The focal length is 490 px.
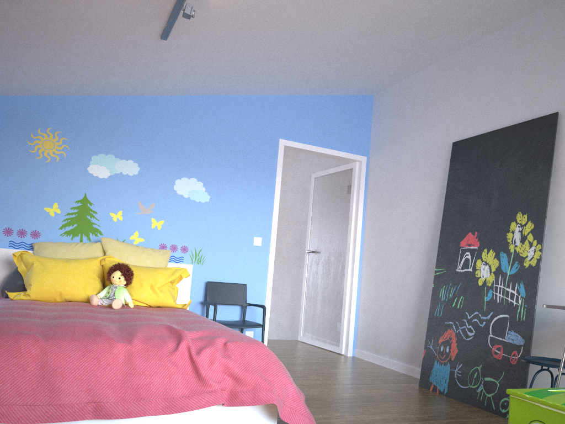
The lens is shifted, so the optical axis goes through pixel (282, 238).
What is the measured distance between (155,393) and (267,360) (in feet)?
1.86

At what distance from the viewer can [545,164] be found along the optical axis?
3227 millimetres

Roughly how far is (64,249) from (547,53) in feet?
12.4

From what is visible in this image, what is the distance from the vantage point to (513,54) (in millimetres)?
3653

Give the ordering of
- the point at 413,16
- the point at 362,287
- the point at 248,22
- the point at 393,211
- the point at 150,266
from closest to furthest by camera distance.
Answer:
1. the point at 248,22
2. the point at 413,16
3. the point at 150,266
4. the point at 393,211
5. the point at 362,287

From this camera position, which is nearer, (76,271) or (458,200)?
(76,271)

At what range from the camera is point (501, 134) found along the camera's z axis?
3.62 m

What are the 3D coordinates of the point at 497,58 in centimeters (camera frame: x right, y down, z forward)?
(167, -140, 379)

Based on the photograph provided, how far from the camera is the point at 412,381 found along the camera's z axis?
13.3 ft

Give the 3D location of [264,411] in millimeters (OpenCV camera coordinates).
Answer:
(-92, 855, 2428)

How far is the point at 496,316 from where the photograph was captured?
3338 millimetres

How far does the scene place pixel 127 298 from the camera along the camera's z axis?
11.2 feet

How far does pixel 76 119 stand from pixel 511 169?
11.3 feet

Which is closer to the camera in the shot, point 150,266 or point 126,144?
point 150,266

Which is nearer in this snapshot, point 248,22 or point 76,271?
point 248,22

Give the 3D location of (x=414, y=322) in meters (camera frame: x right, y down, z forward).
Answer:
(1.17, 0.74, 4.35)

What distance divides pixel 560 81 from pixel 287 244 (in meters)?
4.30

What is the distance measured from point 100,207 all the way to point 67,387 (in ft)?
7.88

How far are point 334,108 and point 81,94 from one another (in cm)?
247

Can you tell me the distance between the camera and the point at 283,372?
244cm

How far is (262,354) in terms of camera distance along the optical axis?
2.46 metres

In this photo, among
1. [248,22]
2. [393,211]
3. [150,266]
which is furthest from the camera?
[393,211]

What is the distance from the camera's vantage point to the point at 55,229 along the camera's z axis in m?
4.01
